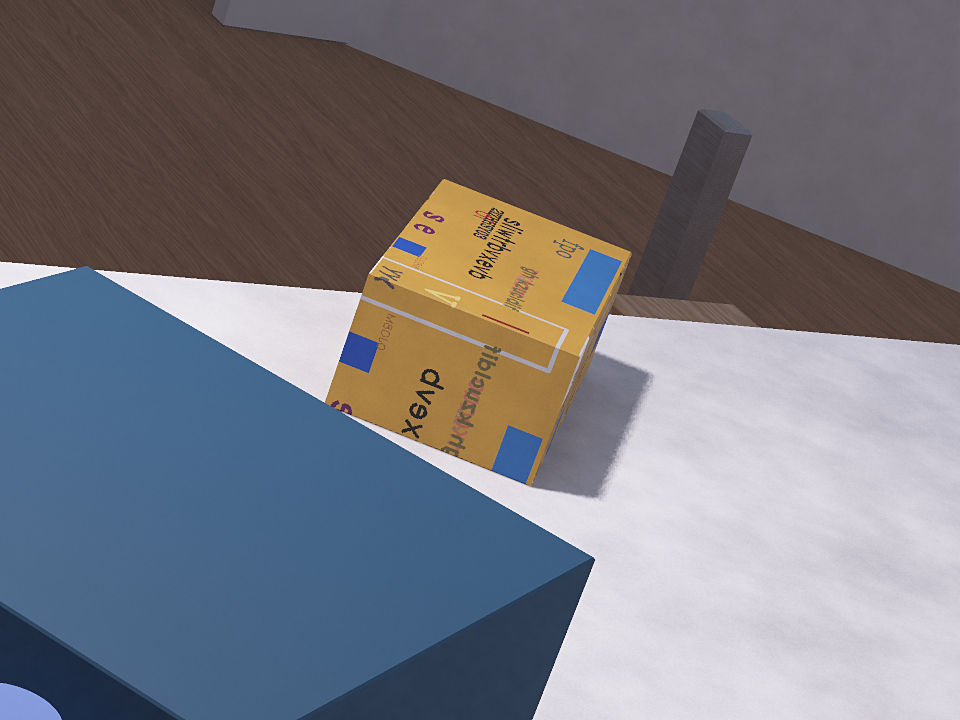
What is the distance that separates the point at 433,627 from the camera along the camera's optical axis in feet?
2.76

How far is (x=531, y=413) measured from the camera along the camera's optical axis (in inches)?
46.81

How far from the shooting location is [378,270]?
1188 millimetres

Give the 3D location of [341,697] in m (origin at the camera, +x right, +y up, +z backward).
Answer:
(-0.039, -0.094, -0.788)

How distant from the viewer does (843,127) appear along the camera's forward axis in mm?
4185

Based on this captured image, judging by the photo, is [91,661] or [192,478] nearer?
[91,661]

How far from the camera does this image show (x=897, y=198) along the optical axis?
419.9 centimetres

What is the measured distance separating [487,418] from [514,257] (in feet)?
0.31

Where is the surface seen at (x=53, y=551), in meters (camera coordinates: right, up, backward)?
(-0.122, -0.055, -0.808)

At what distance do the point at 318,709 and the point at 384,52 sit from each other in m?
3.59

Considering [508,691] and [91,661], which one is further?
[508,691]

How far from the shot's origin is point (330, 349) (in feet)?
4.14

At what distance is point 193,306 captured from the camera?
125.6 cm

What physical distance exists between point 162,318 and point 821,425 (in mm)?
486

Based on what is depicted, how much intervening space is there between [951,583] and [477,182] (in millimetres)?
2726

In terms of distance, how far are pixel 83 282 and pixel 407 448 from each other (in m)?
0.24

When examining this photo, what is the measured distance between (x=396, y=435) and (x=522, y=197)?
2.77 metres

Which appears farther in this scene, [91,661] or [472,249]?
[472,249]

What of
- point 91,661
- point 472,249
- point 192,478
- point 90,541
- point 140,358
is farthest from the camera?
point 472,249

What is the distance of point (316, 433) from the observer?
3.074 feet

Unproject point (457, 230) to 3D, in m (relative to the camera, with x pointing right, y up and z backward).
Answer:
(-0.010, 0.058, -1.263)

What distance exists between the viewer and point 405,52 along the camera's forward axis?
4311 millimetres

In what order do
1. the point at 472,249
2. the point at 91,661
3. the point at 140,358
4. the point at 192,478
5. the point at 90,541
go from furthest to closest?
the point at 472,249 → the point at 140,358 → the point at 192,478 → the point at 90,541 → the point at 91,661
